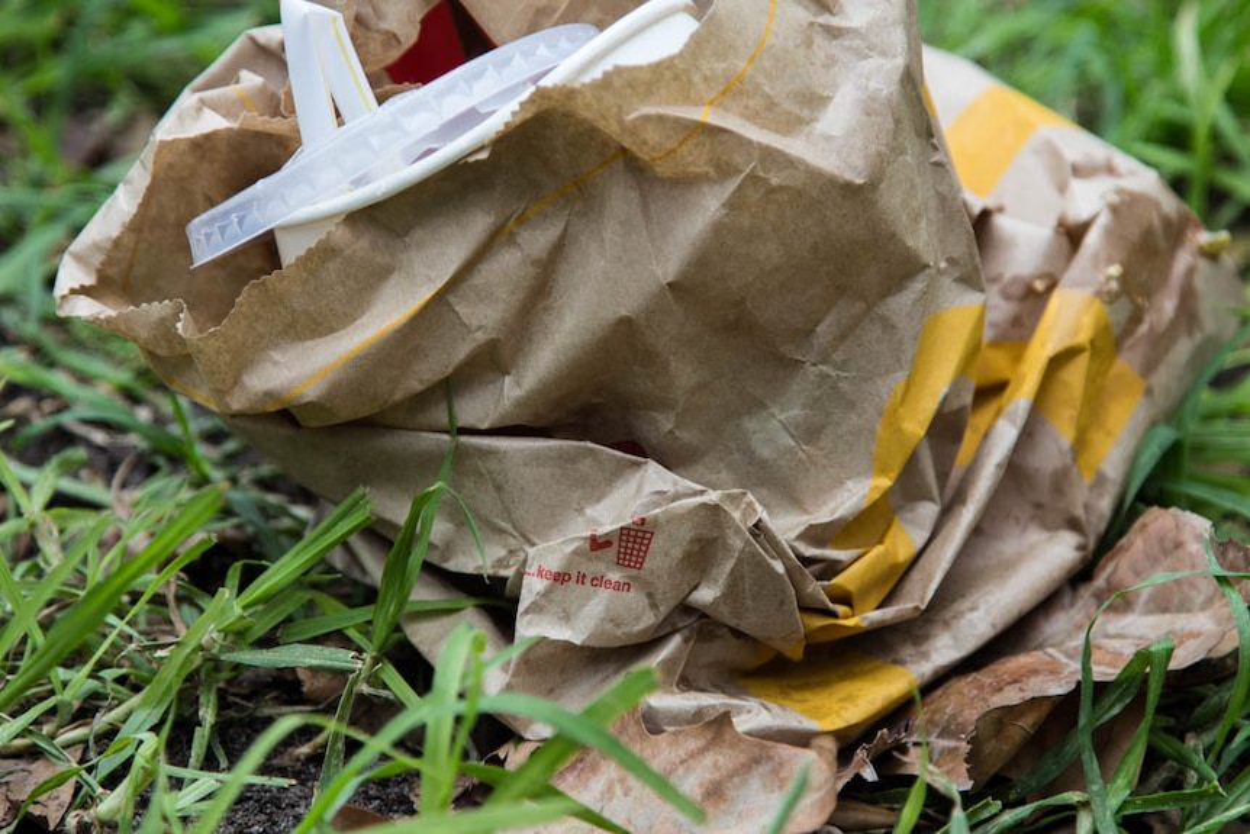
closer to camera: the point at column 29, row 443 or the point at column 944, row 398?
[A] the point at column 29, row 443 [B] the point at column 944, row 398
B
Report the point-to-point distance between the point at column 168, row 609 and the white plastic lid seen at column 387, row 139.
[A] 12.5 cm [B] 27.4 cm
A
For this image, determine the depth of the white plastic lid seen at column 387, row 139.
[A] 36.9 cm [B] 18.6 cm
A
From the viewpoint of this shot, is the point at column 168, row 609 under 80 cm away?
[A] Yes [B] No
A
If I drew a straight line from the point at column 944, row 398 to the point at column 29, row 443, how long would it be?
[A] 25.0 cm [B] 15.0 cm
A
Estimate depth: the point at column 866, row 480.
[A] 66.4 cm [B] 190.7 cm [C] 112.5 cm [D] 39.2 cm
D
